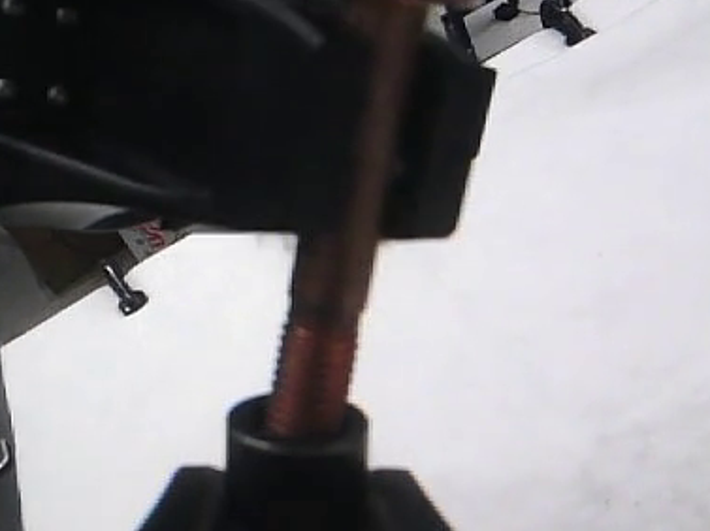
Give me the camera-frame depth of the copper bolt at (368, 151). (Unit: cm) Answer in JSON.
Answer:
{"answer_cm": 10.1}
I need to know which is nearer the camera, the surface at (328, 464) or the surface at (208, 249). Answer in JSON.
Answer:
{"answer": "surface at (328, 464)"}
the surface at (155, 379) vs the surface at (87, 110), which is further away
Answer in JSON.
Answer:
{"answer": "surface at (155, 379)"}
